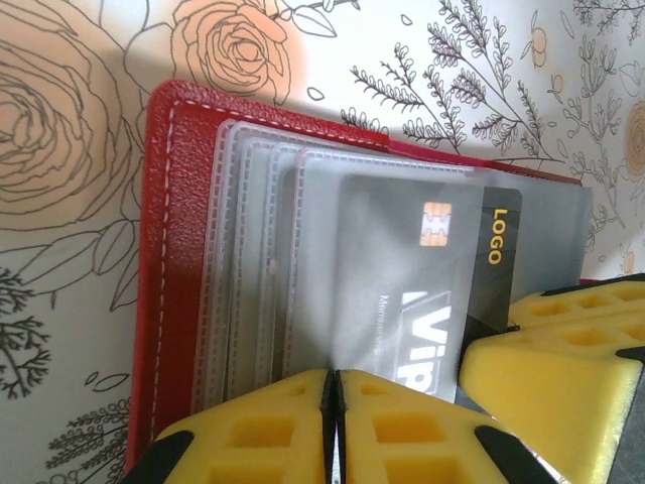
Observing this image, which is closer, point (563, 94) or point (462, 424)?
point (462, 424)

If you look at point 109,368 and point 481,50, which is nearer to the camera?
point 109,368

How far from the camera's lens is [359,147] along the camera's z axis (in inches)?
3.83

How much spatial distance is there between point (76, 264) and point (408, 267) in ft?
0.23

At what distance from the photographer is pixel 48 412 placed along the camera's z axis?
0.07 m

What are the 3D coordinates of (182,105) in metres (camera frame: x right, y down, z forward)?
(-0.025, -0.024, 0.069)

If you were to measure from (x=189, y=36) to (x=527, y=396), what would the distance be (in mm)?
112

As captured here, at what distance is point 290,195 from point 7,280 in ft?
0.17

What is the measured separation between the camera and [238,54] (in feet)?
0.27

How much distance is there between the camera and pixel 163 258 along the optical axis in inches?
2.79

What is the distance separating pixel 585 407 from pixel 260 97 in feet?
0.33

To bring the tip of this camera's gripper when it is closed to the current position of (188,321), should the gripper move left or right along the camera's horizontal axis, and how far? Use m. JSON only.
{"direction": "left", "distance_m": 0.028}

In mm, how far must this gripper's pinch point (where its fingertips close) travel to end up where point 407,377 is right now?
23

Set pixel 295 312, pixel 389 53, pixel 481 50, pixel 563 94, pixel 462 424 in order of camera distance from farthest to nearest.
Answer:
1. pixel 563 94
2. pixel 481 50
3. pixel 389 53
4. pixel 295 312
5. pixel 462 424

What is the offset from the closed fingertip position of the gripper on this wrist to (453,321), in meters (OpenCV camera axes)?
(0.033, -0.013, 0.014)

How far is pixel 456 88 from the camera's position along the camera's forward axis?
121mm

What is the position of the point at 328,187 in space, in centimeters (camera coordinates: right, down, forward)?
(0.0, -1.2, 8.3)

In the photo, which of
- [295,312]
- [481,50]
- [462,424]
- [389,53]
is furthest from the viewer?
[481,50]

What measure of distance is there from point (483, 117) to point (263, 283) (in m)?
0.10

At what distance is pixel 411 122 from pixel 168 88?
68 mm

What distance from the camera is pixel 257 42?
0.277ft

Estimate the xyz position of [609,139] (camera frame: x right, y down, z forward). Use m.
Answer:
(0.135, -0.049, 0.184)

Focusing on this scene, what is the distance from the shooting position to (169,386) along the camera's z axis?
7.5cm

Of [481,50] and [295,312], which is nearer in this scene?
[295,312]

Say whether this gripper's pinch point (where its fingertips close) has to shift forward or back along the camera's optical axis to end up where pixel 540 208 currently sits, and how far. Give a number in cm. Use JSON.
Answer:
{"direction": "forward", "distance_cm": 3.6}

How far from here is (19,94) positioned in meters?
0.06

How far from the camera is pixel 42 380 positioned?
0.07 meters
